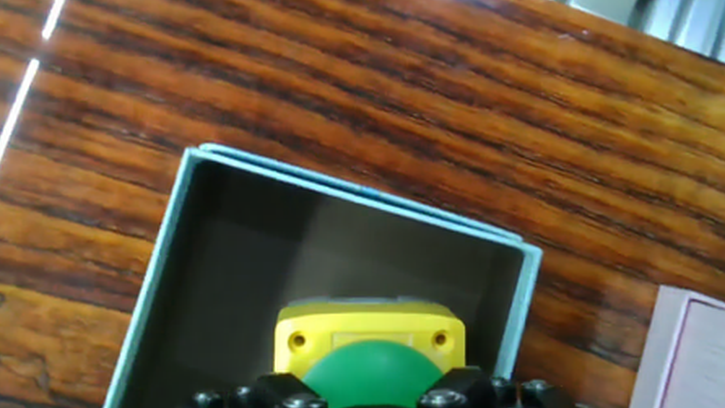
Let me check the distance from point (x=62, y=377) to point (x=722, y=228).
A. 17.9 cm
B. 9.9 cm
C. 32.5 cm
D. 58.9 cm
C.
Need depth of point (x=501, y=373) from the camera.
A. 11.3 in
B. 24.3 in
A.
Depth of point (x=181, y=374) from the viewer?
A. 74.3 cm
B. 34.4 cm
B.
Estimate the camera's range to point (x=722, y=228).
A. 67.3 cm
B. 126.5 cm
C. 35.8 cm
C.
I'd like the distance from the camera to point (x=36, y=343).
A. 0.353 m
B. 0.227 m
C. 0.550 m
A.
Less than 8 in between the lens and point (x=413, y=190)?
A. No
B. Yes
A.
